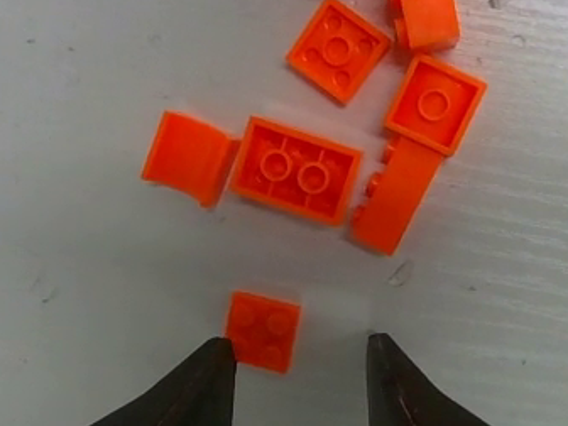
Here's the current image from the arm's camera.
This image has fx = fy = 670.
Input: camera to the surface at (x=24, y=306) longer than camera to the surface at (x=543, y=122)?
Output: yes
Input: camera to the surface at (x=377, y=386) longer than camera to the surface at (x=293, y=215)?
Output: no
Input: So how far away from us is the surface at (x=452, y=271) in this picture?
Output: roughly 5.7 inches
